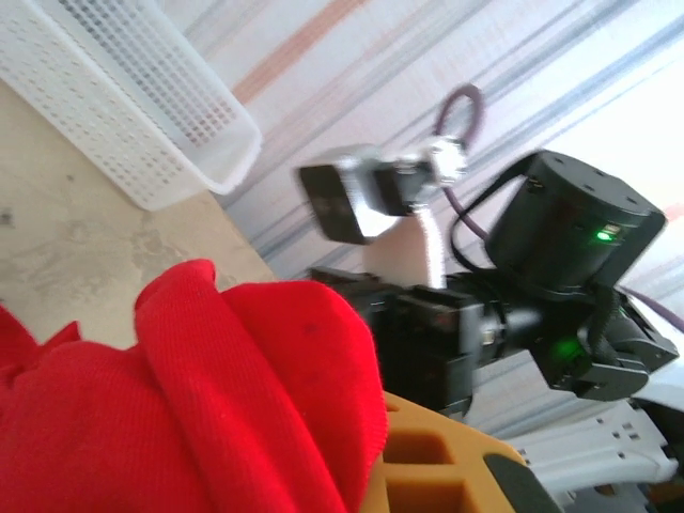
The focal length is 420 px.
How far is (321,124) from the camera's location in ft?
2.126

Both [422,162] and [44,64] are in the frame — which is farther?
[44,64]

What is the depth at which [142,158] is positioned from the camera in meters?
0.428

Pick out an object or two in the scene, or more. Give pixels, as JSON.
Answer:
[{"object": "basket", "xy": [129, 96]}]

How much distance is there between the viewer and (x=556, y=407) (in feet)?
2.418

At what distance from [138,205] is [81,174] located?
6.6cm

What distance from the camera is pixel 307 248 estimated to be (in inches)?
28.26

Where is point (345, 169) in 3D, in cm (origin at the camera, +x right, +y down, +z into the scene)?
(0.3, -3.5, 17.3)

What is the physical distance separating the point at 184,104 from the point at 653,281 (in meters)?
0.779

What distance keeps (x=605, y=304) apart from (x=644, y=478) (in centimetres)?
29.8

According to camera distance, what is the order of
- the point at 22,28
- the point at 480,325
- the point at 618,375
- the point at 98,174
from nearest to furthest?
the point at 480,325, the point at 618,375, the point at 22,28, the point at 98,174

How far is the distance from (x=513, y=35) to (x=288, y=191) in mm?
401

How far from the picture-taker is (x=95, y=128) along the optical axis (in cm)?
41.6

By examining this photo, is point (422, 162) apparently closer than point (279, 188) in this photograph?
Yes

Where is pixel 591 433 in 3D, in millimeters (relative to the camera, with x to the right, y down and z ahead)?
(258, 182, 418)

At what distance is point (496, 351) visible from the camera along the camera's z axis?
219 millimetres

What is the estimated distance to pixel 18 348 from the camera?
0.280 meters

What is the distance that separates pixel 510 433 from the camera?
773 millimetres
